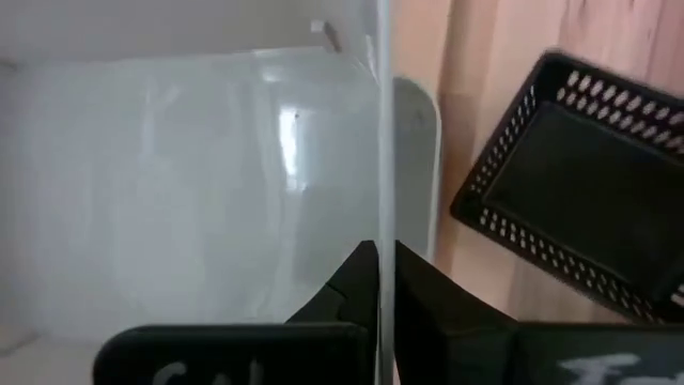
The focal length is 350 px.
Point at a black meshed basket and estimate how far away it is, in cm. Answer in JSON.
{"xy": [571, 196], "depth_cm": 24.2}
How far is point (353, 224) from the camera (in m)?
0.195
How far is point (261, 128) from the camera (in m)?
0.201
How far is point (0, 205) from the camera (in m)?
0.218
